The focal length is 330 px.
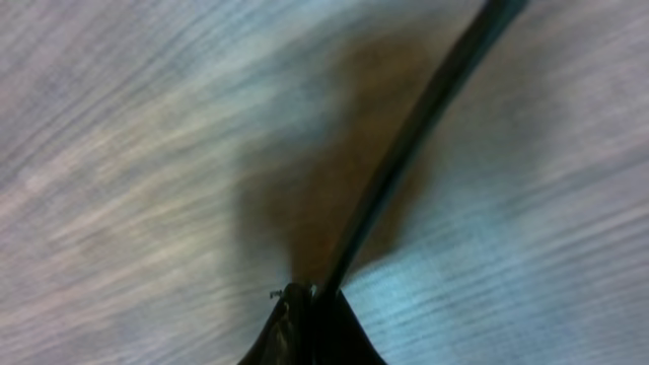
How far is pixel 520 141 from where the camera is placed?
7.9 centimetres

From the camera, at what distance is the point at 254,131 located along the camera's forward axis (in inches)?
3.37

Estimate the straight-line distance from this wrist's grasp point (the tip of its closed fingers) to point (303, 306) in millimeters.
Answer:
21

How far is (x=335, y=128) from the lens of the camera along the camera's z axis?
83 millimetres

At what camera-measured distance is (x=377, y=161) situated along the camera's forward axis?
85 mm

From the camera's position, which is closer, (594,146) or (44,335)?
(594,146)

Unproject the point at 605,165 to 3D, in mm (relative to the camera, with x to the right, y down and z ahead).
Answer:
(68, -4, 78)

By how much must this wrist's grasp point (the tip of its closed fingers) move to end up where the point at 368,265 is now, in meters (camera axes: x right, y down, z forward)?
(0.014, -0.010, 0.001)

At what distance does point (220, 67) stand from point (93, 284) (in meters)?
0.089

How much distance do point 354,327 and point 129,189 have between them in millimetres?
76

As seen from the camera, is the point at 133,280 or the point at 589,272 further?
the point at 133,280

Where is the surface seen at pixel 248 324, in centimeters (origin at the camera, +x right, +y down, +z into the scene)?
(-2.4, 4.9, 11.1)

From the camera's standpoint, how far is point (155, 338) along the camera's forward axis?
11.9 cm

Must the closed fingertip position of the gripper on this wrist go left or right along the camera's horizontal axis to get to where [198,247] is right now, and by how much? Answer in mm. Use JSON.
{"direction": "left", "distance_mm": 38}

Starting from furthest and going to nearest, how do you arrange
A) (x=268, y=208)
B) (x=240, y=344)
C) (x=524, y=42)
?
(x=240, y=344) → (x=268, y=208) → (x=524, y=42)

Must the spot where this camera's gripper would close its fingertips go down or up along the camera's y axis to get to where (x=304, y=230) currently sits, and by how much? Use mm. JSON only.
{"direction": "up", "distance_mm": 21}

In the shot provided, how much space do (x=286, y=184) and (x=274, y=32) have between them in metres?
0.038

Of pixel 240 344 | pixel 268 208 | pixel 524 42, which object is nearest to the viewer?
pixel 524 42

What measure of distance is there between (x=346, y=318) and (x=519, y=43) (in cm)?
7.1

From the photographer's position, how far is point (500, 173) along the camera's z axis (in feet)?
0.269

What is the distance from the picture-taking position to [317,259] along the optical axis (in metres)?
0.098

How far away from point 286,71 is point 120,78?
44 mm

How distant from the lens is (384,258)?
9.5 cm

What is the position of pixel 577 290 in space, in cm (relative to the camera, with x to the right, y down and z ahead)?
(7.2, 3.1, 9.1)

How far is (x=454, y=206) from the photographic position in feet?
0.284

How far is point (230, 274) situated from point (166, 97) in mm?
56

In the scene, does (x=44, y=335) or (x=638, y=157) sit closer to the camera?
(x=638, y=157)
